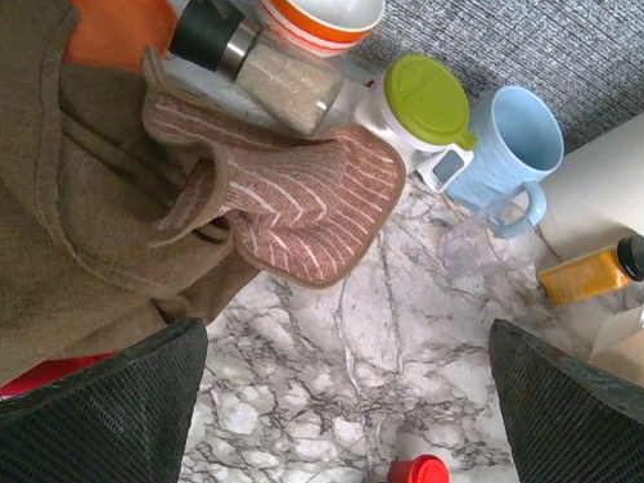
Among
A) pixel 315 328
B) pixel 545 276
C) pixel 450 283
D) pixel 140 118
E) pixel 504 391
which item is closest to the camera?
pixel 504 391

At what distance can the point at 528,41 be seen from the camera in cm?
51.1

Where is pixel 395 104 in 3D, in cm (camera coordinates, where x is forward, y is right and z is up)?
(40.8, 6.0, 11.0)

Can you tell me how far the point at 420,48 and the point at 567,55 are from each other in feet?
0.498

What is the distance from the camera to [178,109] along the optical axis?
0.372 meters

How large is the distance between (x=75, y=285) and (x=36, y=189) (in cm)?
5.3

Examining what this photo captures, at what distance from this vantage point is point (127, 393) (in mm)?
100

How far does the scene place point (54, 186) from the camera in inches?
10.73

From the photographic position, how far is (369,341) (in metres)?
0.413

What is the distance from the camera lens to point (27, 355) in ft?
0.856

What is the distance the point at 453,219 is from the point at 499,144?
0.096 meters

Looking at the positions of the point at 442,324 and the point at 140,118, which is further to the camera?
the point at 442,324

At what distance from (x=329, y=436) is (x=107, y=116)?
0.900 feet

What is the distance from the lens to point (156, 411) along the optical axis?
113mm

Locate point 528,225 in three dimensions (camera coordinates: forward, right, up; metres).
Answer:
(0.449, 0.189, 0.015)

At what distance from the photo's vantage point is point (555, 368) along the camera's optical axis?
0.098 meters

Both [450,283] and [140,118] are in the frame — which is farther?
[450,283]

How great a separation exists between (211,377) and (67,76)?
0.731 ft

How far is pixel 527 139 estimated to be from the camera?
487mm

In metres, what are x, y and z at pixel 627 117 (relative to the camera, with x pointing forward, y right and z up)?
(0.567, 0.354, 0.144)

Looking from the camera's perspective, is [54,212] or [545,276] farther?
[545,276]

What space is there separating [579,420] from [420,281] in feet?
1.234

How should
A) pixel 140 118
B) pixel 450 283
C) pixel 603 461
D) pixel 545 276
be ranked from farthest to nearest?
1. pixel 545 276
2. pixel 450 283
3. pixel 140 118
4. pixel 603 461
